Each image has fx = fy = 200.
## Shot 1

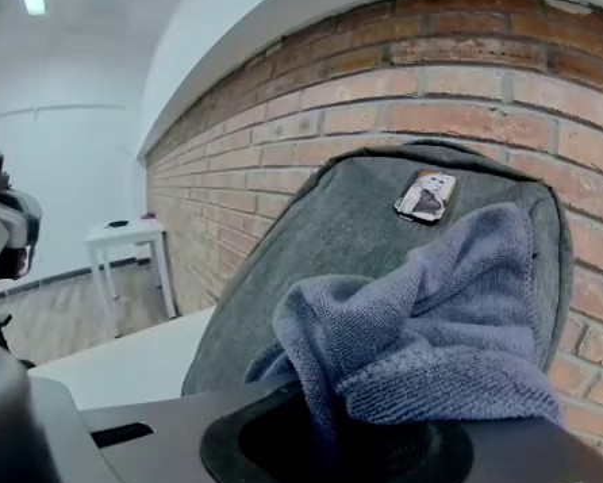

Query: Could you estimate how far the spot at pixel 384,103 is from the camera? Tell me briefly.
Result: 27.5 cm or so.
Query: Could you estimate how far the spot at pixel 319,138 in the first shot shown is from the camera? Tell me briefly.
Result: Roughly 37.1 cm.
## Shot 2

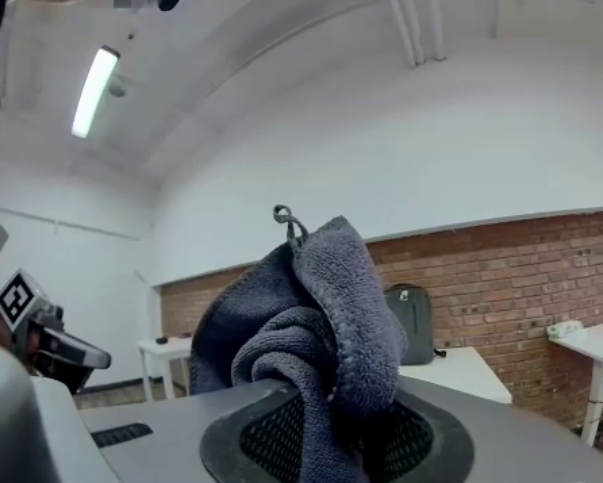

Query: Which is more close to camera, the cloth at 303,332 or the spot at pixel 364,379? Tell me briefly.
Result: The spot at pixel 364,379 is closest.
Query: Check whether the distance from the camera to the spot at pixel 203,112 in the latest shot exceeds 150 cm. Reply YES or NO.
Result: YES.
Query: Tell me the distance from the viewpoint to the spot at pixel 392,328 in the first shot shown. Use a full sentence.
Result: The camera is 8.2 cm from the spot at pixel 392,328 in the first shot shown.
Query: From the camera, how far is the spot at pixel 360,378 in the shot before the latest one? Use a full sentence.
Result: The spot at pixel 360,378 in the shot before the latest one sits about 6.9 cm away.
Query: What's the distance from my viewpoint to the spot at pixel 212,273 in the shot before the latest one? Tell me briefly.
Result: Estimated at 81.6 cm.
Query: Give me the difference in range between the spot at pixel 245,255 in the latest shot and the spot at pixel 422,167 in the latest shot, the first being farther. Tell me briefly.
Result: Depth difference is 62.5 cm.
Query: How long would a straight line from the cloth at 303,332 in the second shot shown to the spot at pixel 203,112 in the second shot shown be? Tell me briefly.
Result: About 282.8 cm, straight-line.
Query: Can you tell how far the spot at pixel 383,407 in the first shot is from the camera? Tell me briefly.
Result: 5.9 cm from the camera.
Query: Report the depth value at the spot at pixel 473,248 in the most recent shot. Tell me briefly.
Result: Approximately 87.0 cm.
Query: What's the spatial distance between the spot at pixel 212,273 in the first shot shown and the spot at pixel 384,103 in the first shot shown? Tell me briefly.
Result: Approximately 79.9 cm.
